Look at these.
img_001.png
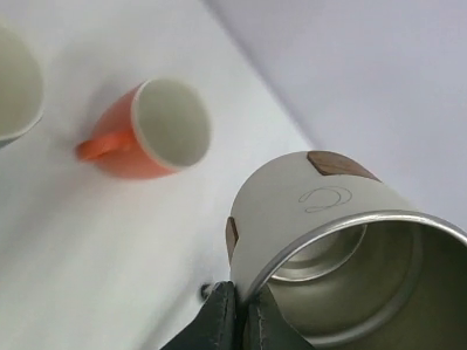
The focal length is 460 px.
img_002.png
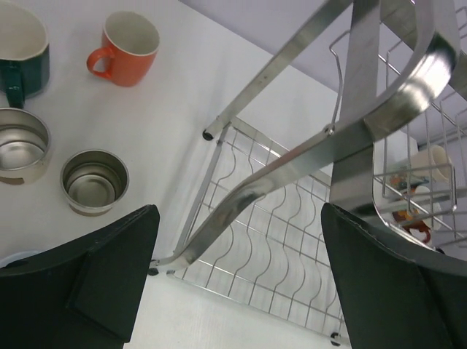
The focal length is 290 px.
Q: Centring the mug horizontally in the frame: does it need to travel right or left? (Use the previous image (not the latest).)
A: left
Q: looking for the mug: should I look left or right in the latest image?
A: left
